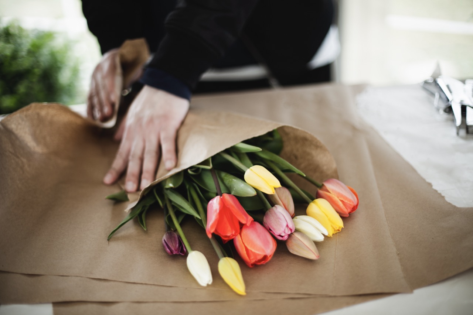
Edge to edge, how wide is the orange tulip @ (225, 217) (inches)? Answer in JSON.
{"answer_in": 2.1}
Do you know how wide the green stem @ (204, 219) is (inches)? Answer in JSON.
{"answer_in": 0.2}
